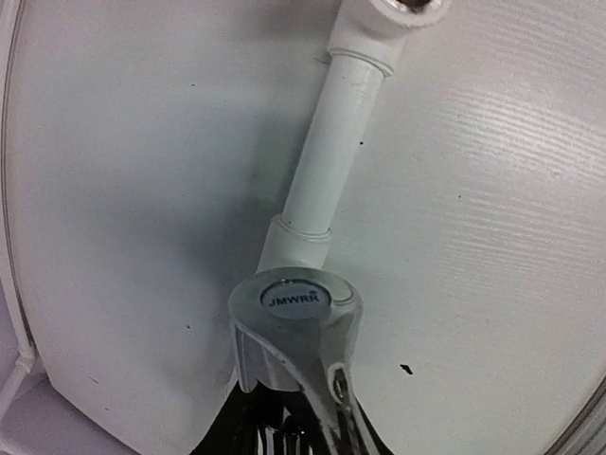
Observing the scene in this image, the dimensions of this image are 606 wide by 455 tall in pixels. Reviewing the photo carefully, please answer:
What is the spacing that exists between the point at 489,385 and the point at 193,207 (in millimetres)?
238

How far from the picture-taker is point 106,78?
208mm

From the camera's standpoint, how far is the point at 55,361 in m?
0.396

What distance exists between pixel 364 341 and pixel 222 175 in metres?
0.138

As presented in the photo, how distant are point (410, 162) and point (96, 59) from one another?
0.822 feet

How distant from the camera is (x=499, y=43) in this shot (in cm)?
12.5

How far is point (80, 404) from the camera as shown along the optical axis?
41.4cm

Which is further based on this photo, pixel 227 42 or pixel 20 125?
pixel 20 125

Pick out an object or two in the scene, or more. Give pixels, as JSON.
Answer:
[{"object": "shiny chrome water faucet", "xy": [294, 327]}]

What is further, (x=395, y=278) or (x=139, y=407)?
(x=139, y=407)

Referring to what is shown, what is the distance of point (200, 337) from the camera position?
0.242 metres

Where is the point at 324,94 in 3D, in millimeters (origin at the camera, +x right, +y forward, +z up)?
(14, 141, 59)

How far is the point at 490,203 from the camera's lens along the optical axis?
0.149 meters

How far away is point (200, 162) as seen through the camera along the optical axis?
0.652 ft

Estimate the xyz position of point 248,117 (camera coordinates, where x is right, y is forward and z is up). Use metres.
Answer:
(-0.027, 0.180, 0.061)

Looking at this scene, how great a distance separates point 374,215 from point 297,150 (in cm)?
5.5

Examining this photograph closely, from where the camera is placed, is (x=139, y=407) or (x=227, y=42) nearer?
(x=227, y=42)

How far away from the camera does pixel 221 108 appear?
0.184 meters
